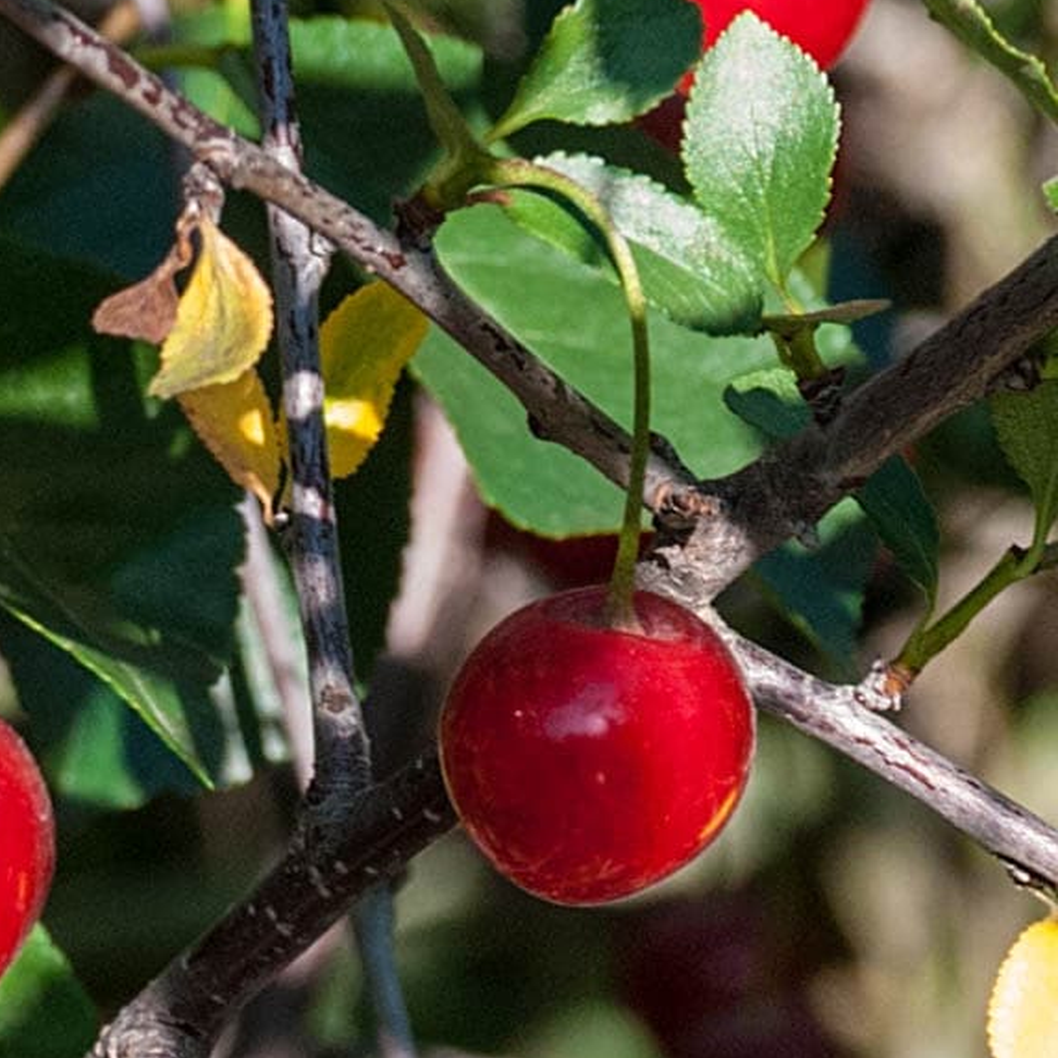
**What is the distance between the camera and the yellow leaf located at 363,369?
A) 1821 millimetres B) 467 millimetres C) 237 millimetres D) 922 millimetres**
C

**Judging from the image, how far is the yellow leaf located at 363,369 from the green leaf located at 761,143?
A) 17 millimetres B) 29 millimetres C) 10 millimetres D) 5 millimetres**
B

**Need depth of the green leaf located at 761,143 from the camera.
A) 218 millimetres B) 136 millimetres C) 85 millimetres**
A

